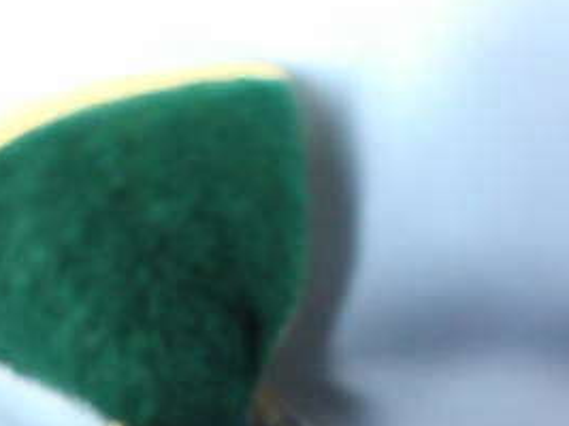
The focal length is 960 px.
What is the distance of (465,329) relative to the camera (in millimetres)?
171

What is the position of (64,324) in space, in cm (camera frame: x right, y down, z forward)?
(-3.1, 1.6, 13.2)

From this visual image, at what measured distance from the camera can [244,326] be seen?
13.2 cm

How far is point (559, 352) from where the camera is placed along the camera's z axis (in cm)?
17.0

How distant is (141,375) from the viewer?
117mm

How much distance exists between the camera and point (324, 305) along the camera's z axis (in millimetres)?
175

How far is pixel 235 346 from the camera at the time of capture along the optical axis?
125 millimetres

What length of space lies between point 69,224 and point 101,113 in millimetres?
20

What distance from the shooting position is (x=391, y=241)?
0.549 feet

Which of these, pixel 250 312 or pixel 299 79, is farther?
pixel 299 79

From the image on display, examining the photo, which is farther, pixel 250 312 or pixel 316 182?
pixel 316 182

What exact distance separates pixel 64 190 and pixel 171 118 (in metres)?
0.021

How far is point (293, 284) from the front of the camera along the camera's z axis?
14.5 centimetres

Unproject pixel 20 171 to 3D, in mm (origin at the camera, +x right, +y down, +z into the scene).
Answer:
(-40, -6, 145)

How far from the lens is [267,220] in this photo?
0.145m

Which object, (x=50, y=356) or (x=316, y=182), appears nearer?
(x=50, y=356)

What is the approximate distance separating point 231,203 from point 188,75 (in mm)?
30

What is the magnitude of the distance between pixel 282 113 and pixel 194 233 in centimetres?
2.8

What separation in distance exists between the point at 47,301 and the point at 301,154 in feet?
0.156

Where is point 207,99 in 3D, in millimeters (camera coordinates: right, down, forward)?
(-12, -18, 152)
